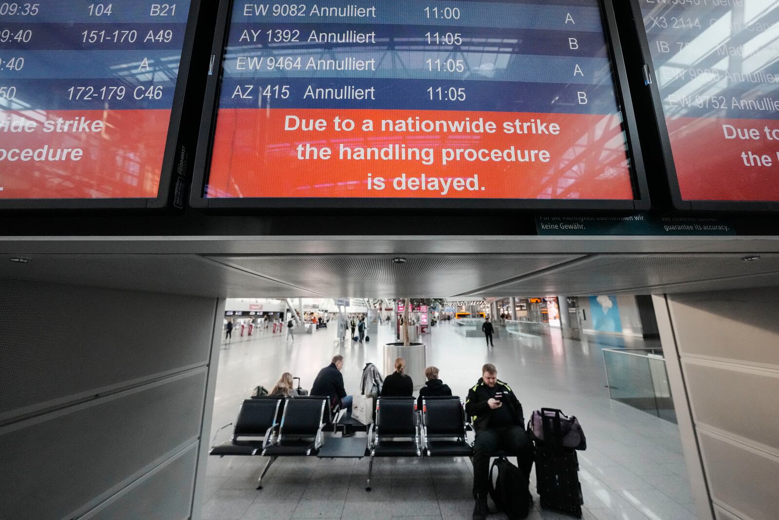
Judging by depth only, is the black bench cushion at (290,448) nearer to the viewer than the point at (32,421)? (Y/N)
N.
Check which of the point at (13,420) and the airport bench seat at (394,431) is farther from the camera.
The airport bench seat at (394,431) is further away.
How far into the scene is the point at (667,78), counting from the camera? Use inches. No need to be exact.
The depth is 47 inches.
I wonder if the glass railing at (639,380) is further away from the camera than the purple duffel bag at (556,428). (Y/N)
Y.
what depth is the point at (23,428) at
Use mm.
Roughly 1317 millimeters.
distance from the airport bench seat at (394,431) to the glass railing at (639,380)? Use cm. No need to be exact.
About 357 centimeters.
